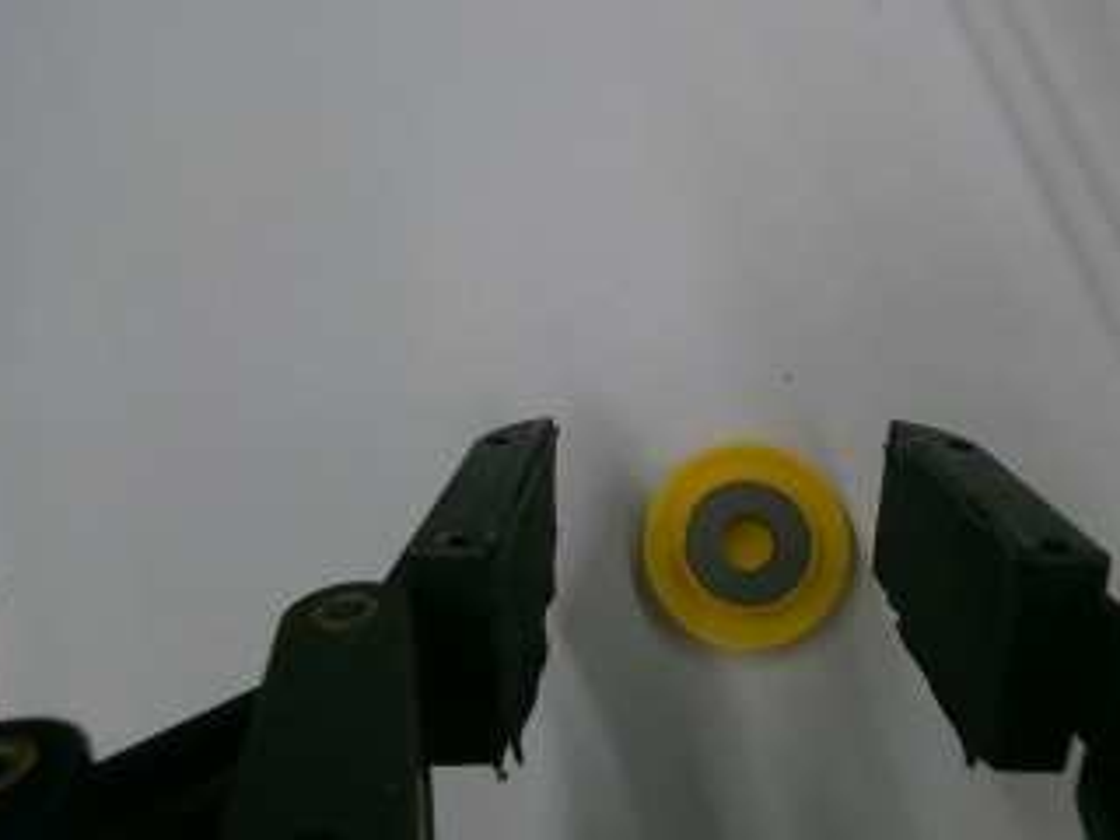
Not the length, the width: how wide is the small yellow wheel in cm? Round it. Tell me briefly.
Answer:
I'd put it at 3 centimetres.
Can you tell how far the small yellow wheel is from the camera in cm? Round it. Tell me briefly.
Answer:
11 centimetres.
